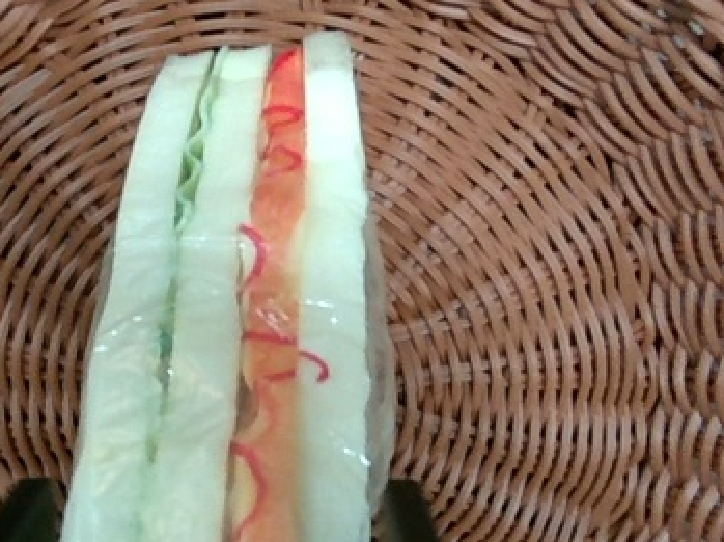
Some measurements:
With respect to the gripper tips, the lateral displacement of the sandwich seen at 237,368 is 0.4 cm to the right.
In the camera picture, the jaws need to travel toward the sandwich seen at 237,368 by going up.
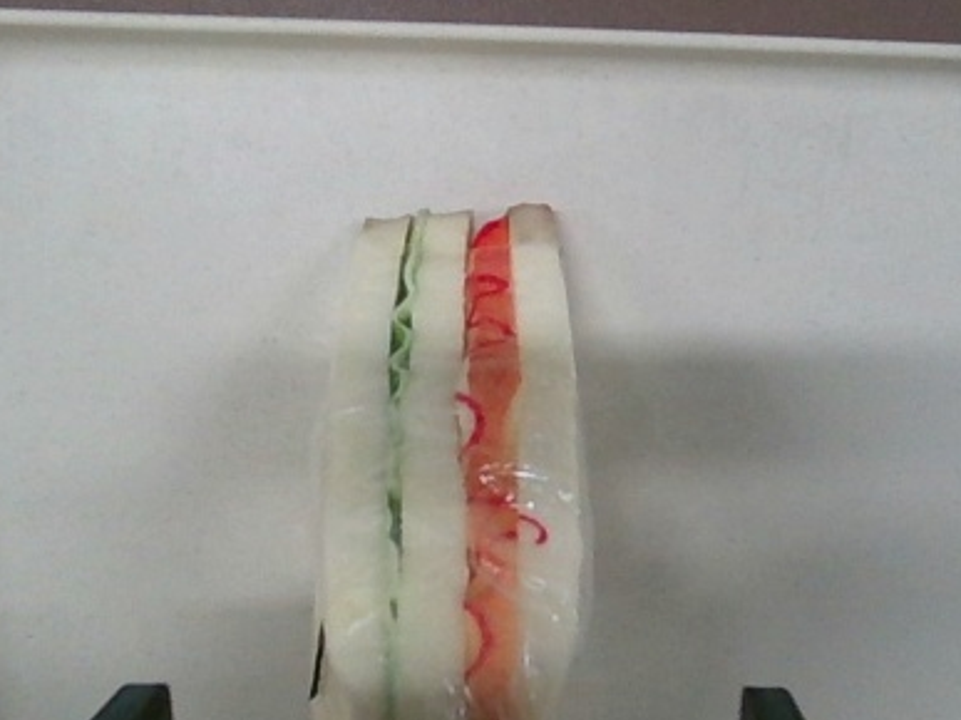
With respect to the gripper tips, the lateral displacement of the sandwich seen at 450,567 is 0.3 cm to the left.
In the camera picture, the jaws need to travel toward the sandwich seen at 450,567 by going up.
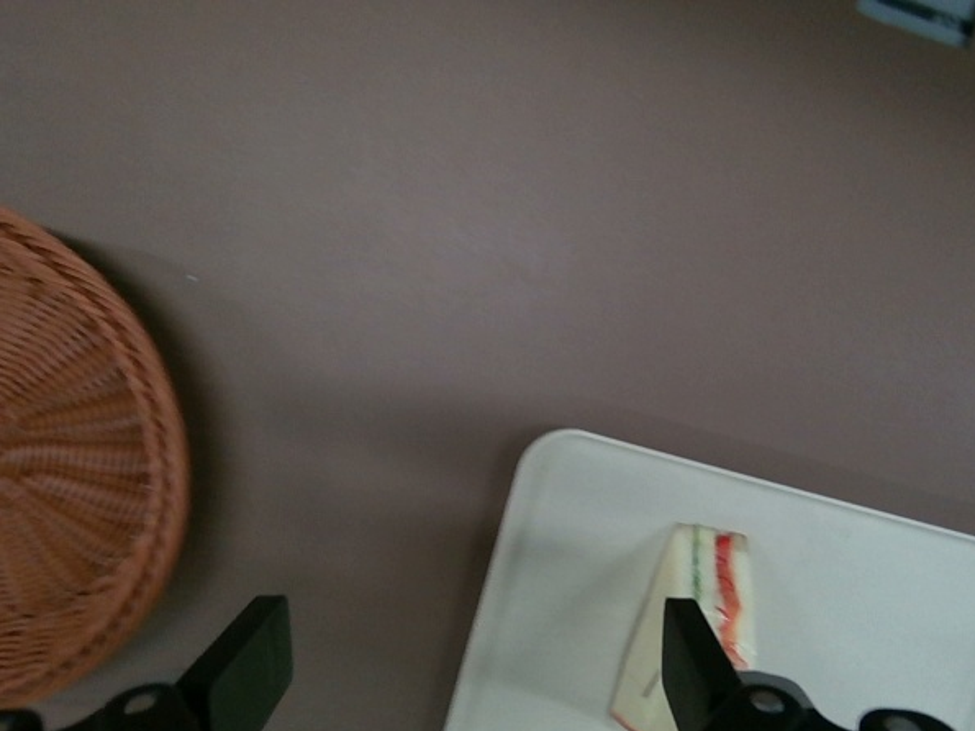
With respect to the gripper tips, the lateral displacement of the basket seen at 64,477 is 26.4 cm to the left.
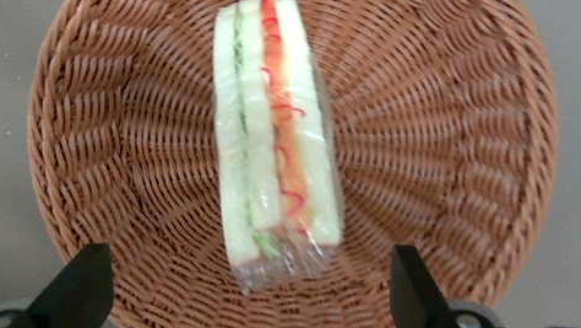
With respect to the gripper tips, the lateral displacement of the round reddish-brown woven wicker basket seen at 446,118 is 11.1 cm to the right.
